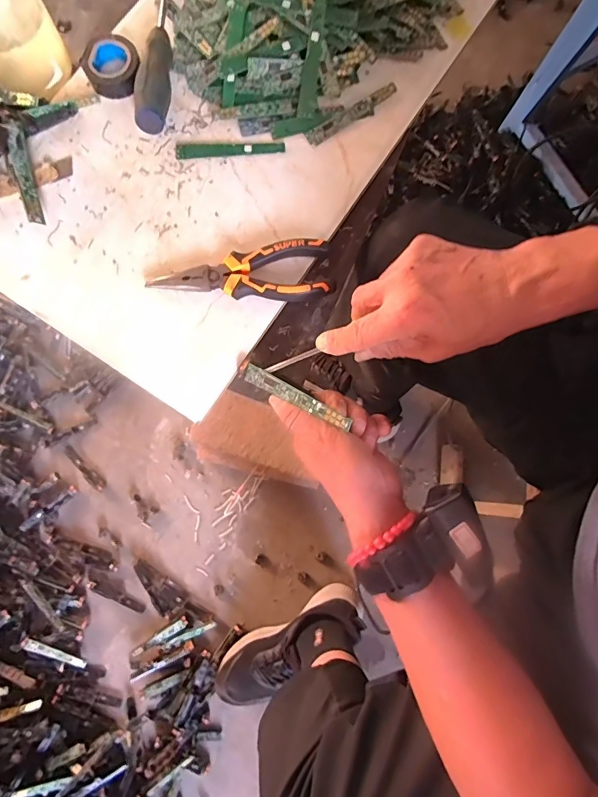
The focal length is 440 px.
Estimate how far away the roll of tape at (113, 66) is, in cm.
41.3
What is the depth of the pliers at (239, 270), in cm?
36.7
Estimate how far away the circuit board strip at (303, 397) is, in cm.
34.4
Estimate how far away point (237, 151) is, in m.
0.408
